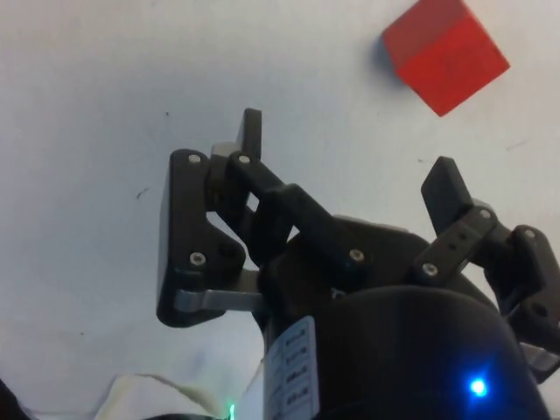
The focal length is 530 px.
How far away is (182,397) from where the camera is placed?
63.2 centimetres

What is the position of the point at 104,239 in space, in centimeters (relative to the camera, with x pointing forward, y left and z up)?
(46.9, 15.6, -1.7)

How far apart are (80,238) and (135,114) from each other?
14.3cm

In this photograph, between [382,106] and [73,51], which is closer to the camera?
[73,51]

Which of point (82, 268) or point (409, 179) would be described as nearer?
point (409, 179)

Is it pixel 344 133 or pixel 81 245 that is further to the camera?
pixel 81 245

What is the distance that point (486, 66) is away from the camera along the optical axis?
1.026 feet

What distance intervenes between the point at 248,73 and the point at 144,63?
0.069 m

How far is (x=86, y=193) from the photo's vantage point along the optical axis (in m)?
0.432

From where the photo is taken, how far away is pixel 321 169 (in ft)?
1.397

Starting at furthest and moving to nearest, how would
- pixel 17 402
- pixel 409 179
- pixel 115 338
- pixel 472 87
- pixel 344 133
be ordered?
pixel 17 402 → pixel 115 338 → pixel 409 179 → pixel 344 133 → pixel 472 87

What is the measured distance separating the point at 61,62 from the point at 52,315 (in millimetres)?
289

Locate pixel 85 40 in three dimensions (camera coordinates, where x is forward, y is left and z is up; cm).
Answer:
(34.3, 12.5, 11.4)

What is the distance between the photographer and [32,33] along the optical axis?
0.338 metres

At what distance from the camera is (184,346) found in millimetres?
595

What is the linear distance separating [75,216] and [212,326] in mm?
194

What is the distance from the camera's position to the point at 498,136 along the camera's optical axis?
1.353 feet

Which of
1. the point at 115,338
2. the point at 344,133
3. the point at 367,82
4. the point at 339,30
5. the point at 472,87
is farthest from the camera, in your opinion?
the point at 115,338

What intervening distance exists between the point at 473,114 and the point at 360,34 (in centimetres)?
11.1

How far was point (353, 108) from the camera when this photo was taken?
388 mm

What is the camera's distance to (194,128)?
0.393 metres

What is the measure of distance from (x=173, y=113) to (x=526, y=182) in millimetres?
292

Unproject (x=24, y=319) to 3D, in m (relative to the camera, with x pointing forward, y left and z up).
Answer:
(0.545, 0.260, -0.102)
